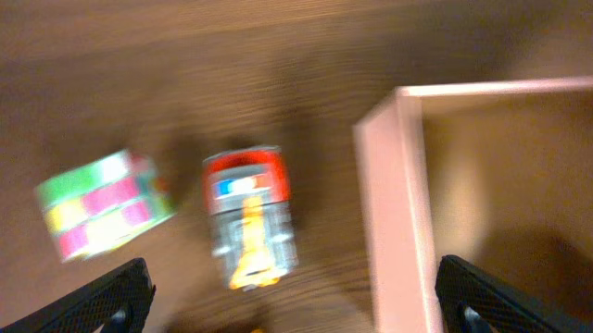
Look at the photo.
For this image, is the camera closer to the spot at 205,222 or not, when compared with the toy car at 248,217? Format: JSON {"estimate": false}
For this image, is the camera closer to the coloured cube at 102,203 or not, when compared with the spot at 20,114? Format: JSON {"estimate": true}
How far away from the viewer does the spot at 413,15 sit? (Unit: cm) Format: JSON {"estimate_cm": 31.0}
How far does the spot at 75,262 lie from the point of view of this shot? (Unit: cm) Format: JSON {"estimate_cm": 25.3}
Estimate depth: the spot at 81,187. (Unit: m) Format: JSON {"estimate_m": 0.207}
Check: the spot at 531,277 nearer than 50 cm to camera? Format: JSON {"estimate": true}
